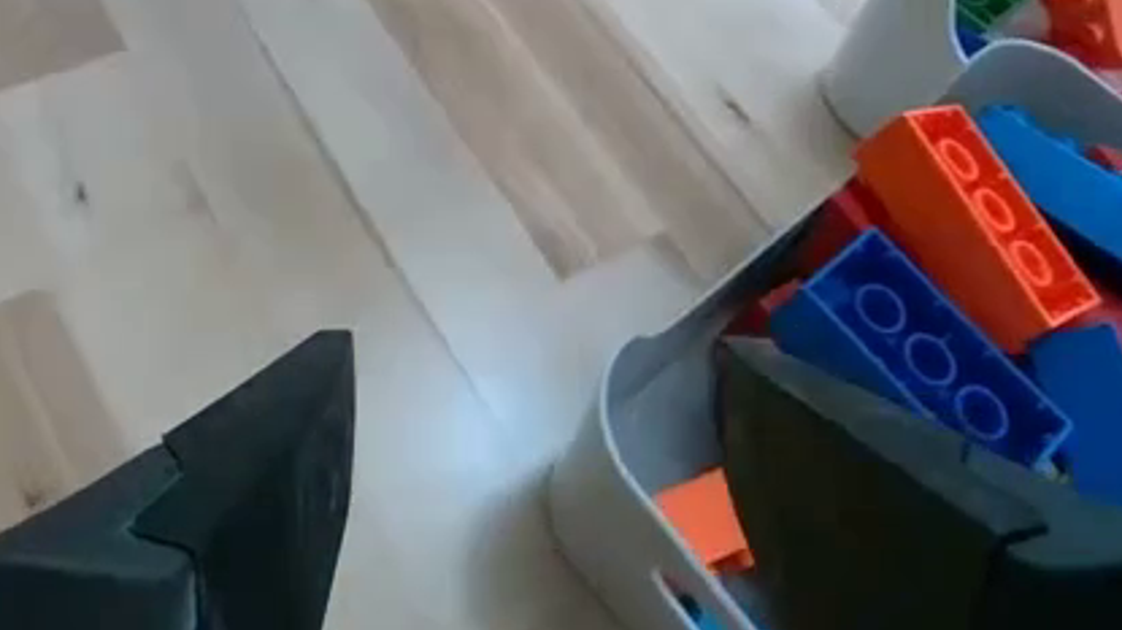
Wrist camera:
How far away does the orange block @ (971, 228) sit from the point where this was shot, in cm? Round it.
Maybe 22 cm.
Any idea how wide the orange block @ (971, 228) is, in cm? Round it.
3 cm or so.
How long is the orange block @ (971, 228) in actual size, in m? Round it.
close to 0.06 m
